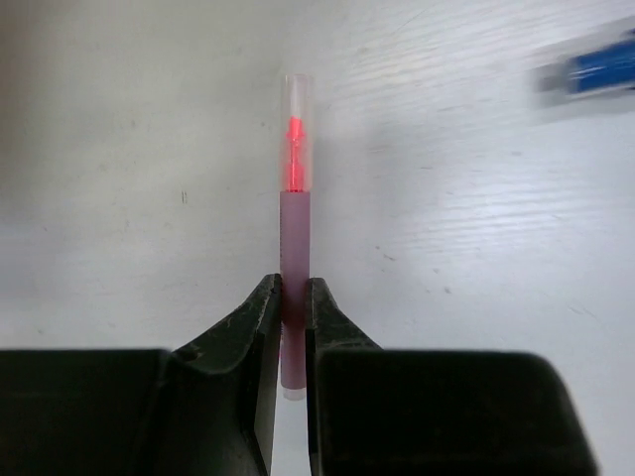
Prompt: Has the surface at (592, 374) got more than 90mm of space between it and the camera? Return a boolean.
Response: True

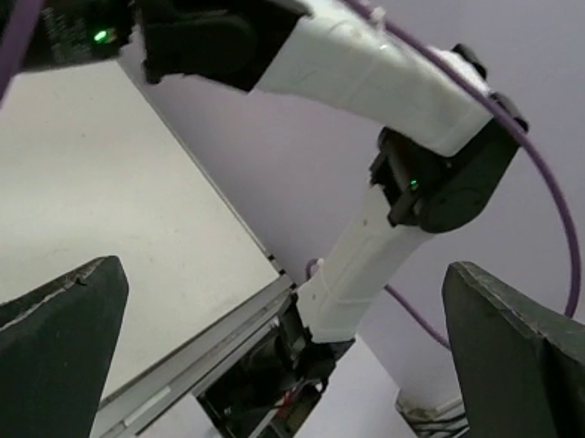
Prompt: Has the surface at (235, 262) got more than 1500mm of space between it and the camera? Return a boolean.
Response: False

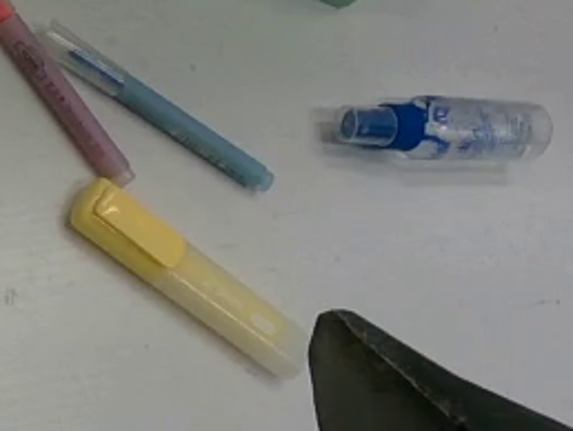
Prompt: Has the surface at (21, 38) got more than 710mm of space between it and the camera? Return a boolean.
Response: False

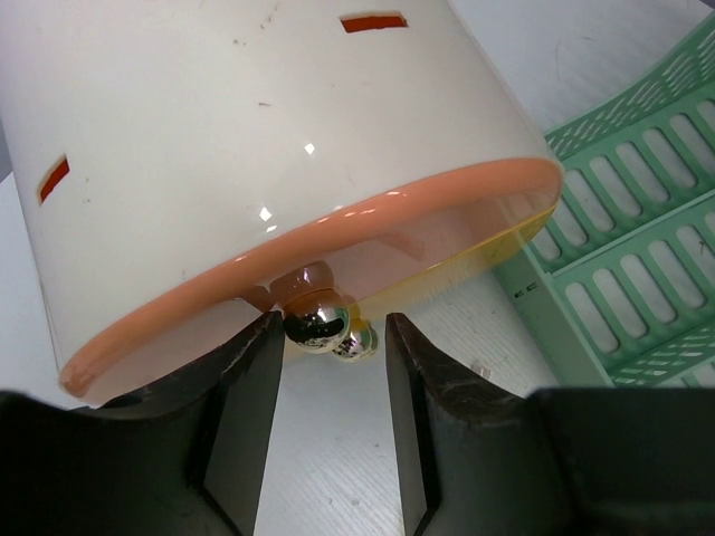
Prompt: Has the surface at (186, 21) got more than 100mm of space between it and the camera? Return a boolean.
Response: True

